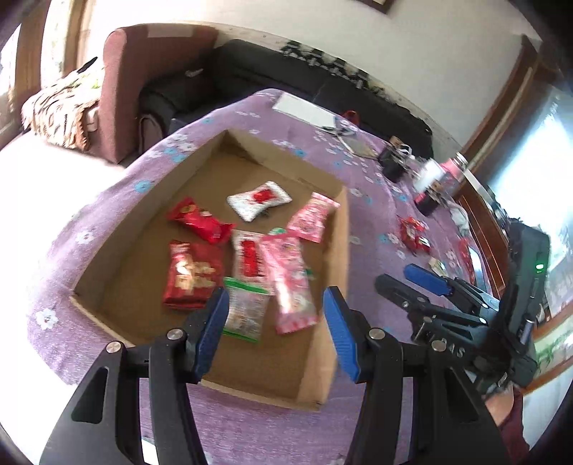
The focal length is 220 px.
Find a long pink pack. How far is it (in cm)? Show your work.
Location: (290, 283)
Opposite edges: (278, 234), (298, 330)
Size in pixels = √((298 − 278)² + (330 − 234)²) = 98 px
Actual size ≈ 9.7 cm
Depth = focal length × actual size ÷ size in pixels = 220 × 9.7 ÷ 98 = 21.8 cm
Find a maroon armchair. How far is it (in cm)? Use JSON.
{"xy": [143, 79], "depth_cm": 86.7}
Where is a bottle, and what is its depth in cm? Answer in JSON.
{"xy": [455, 168], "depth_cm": 54.0}
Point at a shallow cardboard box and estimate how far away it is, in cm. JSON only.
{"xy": [342, 250], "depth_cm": 24.1}
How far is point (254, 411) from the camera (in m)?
0.131
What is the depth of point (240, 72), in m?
1.241
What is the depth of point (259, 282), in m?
0.202
